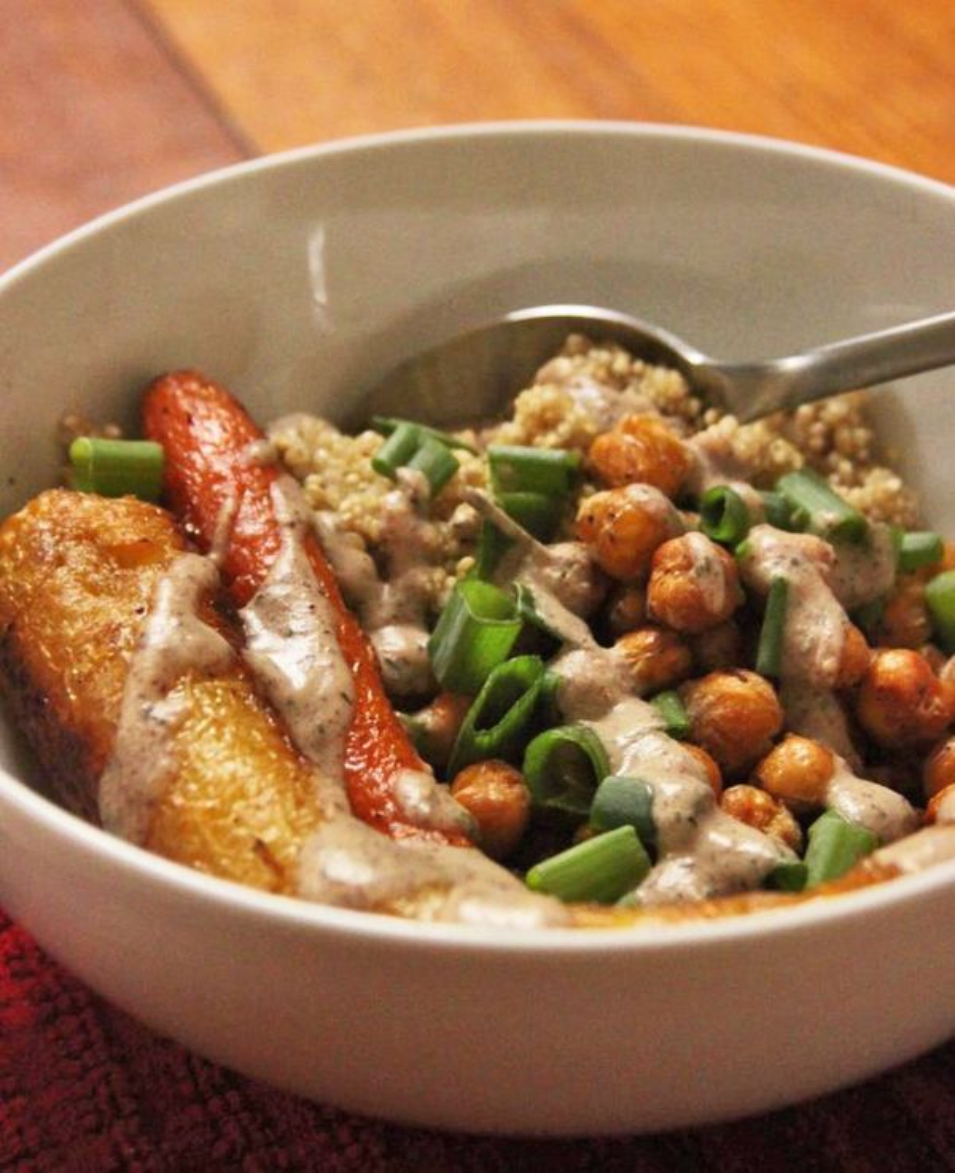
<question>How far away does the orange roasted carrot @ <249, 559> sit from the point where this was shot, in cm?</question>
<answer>28.1 cm</answer>
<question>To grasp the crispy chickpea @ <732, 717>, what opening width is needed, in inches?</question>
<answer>0.4 in</answer>
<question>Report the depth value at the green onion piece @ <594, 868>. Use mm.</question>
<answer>249 mm</answer>
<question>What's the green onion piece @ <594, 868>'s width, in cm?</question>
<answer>0.7 cm</answer>
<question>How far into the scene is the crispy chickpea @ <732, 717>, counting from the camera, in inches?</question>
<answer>10.7 in</answer>
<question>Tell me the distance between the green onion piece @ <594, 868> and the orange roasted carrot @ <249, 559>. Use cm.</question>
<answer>5.9 cm</answer>
